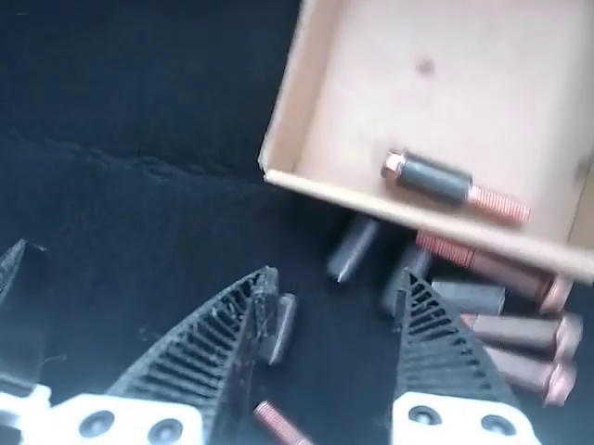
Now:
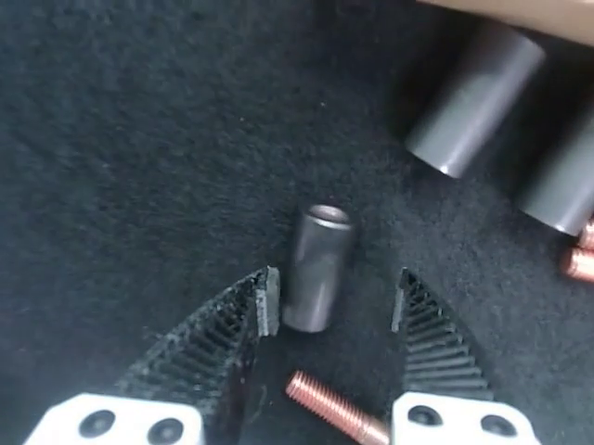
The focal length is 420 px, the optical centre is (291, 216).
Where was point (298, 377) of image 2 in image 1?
[262, 406]
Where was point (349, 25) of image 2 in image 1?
[298, 210]
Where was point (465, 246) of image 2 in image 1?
[356, 324]
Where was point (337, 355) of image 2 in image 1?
[286, 393]
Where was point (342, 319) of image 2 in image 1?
[290, 367]
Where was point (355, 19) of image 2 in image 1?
[301, 208]
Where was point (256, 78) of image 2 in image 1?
[255, 230]
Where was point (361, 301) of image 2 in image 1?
[301, 356]
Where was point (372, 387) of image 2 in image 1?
[306, 417]
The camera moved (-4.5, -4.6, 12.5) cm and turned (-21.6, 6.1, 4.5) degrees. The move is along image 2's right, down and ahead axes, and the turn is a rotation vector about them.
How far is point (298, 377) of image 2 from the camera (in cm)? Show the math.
Same point in image 1: (262, 406)
Lens distortion: small
Corrected for the turn = (262, 406) rotated by (21.6, -6.1, -4.5) degrees = (229, 240)
Disparity in y = 240 - 377 = -137 px
Pixels from centre = 240 - 216 = 24 px
Depth = (focal length * move down - pixels from centre * move ahead) / disparity = (420 * (-4.6) - 24 * 12.5) / (-137) = (-1932 - 300) / (-137) = -2232 / (-137) = 16.3 cm
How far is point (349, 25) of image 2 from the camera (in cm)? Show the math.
Same point in image 1: (298, 210)
Lens distortion: small
Corrected for the turn = (298, 210) rotated by (21.6, -6.1, -4.5) degrees = (244, 44)
Disparity in x = 244 - 349 = -105 px
Pixels from centre = 244 - 291 = -47 px
Depth = (focal length * move right - pixels from centre * move ahead) / disparity = (420 * (-4.5) - (-47) * 12.5) / (-105) = (-1890 - (-587.5)) / (-105) = -1302.5 / (-105) = 12.4 cm
